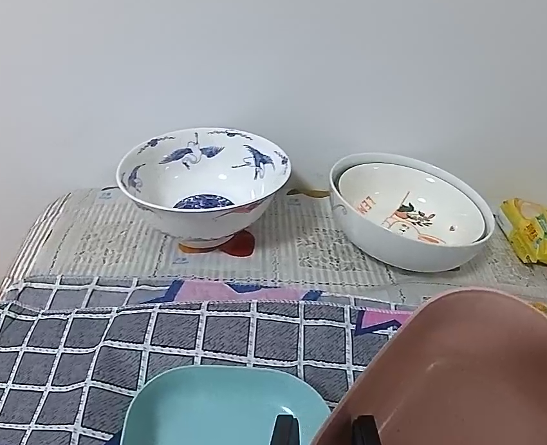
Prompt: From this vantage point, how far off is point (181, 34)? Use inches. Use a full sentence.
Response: Along the camera's viewing axis, point (181, 34) is 16.8 in out.

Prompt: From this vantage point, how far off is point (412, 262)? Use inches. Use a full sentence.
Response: Along the camera's viewing axis, point (412, 262) is 15.1 in out.

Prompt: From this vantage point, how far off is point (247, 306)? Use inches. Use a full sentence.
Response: Along the camera's viewing axis, point (247, 306) is 13.3 in out.

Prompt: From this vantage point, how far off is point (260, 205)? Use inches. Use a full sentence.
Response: Along the camera's viewing axis, point (260, 205) is 15.1 in out.

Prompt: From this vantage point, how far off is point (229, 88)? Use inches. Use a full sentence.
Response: Along the camera's viewing axis, point (229, 88) is 18.4 in out.

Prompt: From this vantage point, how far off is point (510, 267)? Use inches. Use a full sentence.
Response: Along the camera's viewing axis, point (510, 267) is 17.9 in out.

